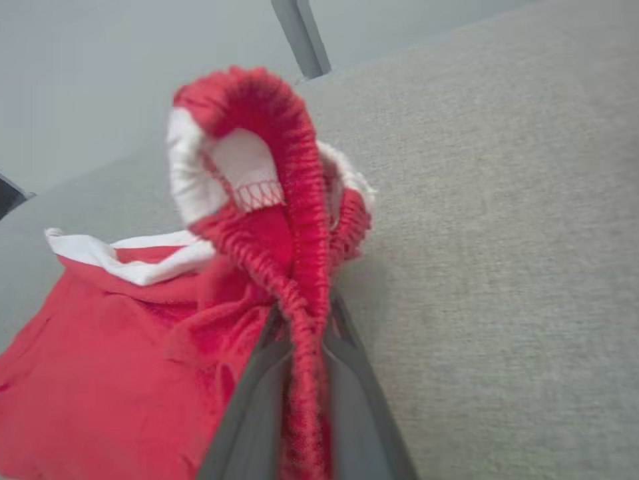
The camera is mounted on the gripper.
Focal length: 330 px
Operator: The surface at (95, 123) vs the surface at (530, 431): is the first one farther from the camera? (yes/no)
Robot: yes
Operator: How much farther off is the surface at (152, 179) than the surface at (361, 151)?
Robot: about 10.2 cm
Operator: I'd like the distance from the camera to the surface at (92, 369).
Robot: about 17.5 cm
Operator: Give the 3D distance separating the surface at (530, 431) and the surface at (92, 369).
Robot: about 21.3 cm
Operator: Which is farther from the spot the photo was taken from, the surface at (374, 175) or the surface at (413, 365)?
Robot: the surface at (374, 175)
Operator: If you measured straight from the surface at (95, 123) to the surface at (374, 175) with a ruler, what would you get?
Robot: about 85.3 cm
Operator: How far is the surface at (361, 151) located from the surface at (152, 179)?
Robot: about 21.9 cm
